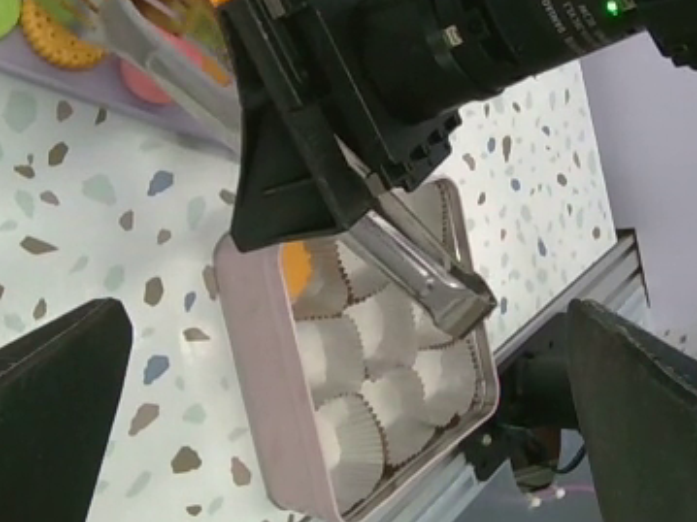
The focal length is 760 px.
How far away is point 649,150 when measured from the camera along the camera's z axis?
2.735 feet

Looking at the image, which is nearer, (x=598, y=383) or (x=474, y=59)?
(x=598, y=383)

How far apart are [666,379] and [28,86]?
0.357 m

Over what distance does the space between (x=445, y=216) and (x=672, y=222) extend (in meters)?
0.419

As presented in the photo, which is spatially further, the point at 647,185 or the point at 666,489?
the point at 647,185

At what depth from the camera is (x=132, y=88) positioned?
40.8cm

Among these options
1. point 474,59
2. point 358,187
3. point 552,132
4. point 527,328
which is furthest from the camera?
point 552,132

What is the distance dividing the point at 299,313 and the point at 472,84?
23.4 centimetres

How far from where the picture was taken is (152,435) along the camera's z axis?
426 mm

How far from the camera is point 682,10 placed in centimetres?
20.8

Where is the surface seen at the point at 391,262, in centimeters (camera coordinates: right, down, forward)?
(1.8, 0.0, 31.2)

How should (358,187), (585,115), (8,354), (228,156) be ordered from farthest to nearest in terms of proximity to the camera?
1. (585,115)
2. (228,156)
3. (358,187)
4. (8,354)

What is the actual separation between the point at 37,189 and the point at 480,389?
13.79 inches

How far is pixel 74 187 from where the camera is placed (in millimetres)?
393

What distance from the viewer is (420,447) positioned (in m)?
0.535

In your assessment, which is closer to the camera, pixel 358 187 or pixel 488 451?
pixel 358 187

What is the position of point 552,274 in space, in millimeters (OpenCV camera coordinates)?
(203, 13, 749)

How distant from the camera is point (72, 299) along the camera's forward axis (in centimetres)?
39.3

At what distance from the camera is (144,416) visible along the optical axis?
0.423 m

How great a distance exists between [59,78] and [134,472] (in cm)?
21.0

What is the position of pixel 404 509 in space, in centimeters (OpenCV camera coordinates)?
(4.2, 18.1, 57.2)

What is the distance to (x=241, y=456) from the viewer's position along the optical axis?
18.51 inches

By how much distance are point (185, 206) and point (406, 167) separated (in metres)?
0.187
